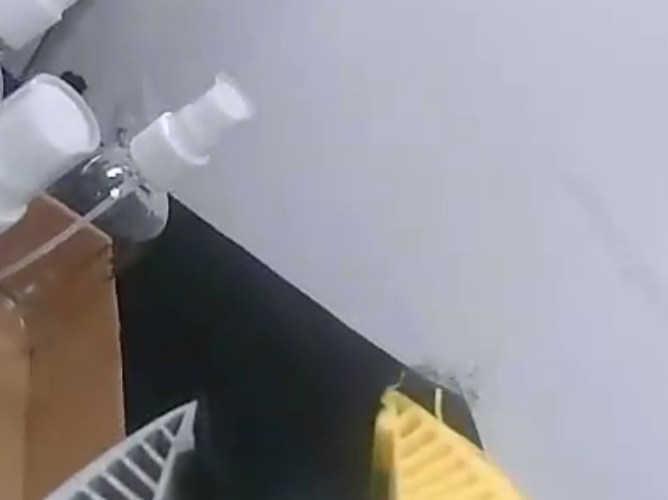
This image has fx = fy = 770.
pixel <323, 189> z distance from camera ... 86.3 centimetres
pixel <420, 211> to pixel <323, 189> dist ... 12.6 centimetres
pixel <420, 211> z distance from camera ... 79.1 centimetres
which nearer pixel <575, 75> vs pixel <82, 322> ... Pixel <82, 322>
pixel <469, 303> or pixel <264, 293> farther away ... Pixel <469, 303>
